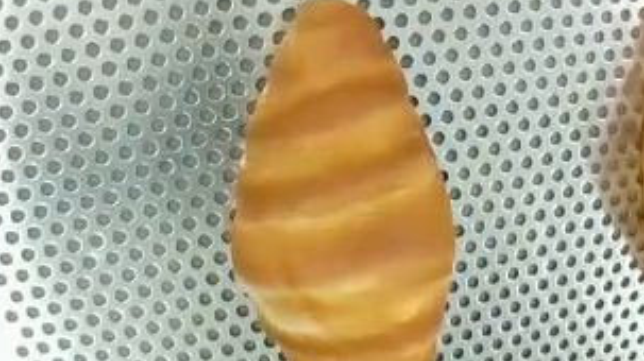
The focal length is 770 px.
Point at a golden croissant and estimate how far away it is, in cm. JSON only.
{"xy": [343, 221], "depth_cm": 22.0}
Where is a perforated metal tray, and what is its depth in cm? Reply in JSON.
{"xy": [64, 24], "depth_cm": 23.1}
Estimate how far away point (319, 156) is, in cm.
22.0
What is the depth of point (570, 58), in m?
0.264
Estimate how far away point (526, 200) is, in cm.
27.7
